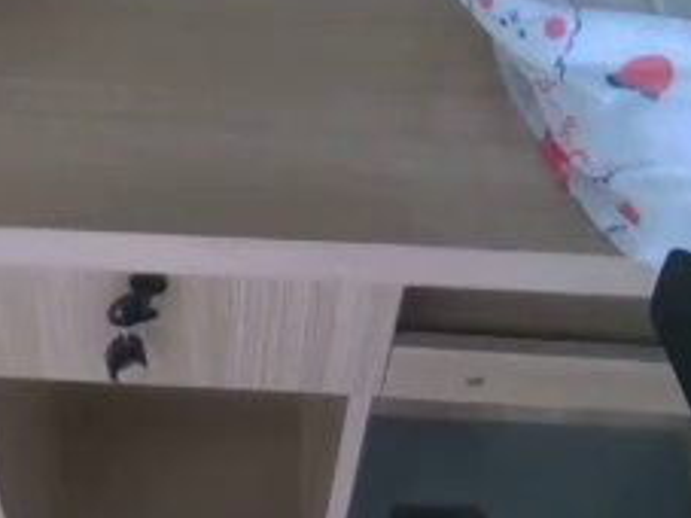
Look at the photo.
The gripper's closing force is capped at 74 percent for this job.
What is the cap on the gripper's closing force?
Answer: The closing force is capped at 74 percent.
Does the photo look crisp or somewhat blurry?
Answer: The photo looks somewhat blurry, with soft edges and little fine detail.
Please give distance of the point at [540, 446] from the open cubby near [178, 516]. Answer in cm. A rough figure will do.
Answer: My estimate is 43 cm.
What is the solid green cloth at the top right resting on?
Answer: It's not solid green; it's white with a red pattern, on the wooden top.
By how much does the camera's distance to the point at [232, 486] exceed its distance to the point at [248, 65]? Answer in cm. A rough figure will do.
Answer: Roughly 38 cm farther from the camera.
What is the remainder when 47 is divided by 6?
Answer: The remainder is 5
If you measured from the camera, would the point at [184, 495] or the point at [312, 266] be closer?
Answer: The point at [312, 266] sits closer.
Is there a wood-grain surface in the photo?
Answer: Yes, there is a wood-grain surface in view.
